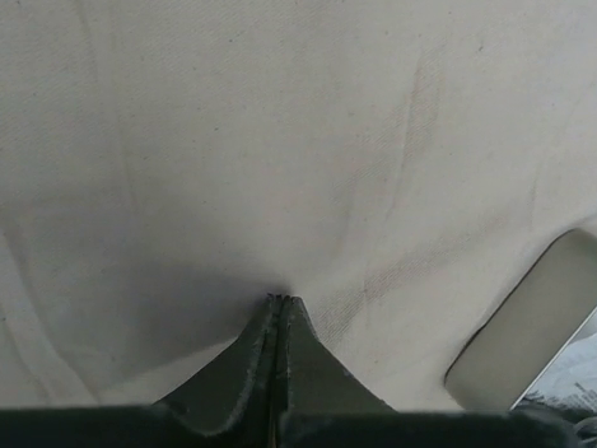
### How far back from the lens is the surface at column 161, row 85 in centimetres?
10.3 cm

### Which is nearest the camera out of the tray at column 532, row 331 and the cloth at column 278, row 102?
The cloth

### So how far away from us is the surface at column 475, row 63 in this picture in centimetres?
13.0 cm

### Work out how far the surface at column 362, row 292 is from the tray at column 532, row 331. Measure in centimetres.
6.9 cm

